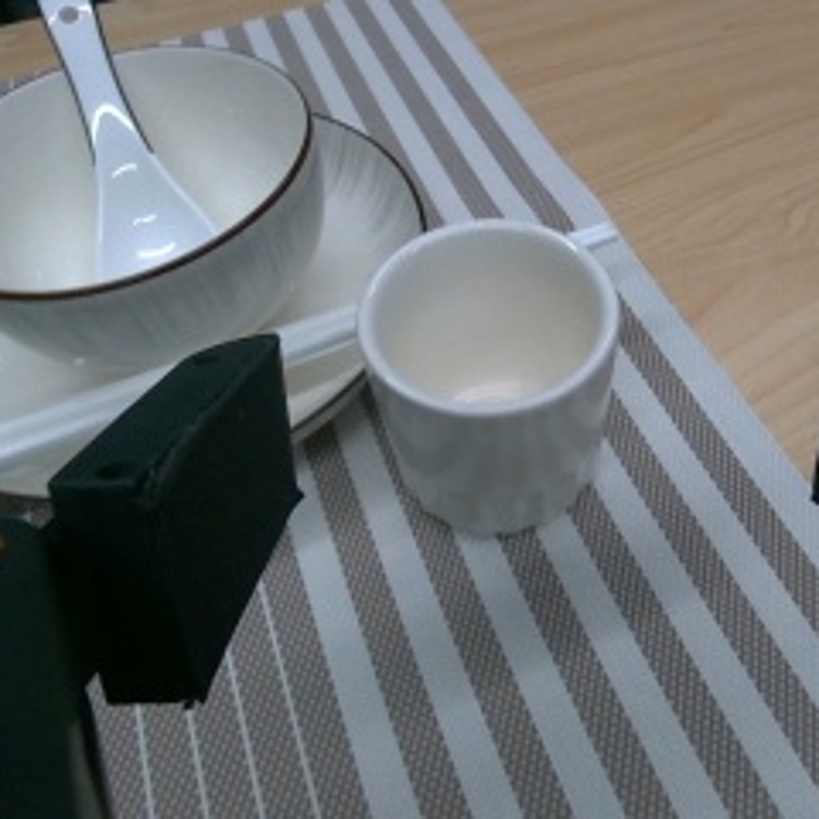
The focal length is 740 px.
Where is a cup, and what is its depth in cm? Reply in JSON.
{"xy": [486, 366], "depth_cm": 23.2}
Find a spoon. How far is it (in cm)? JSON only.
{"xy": [121, 162], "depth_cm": 24.3}
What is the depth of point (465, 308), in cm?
21.7
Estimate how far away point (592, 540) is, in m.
0.218
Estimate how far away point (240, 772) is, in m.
0.186
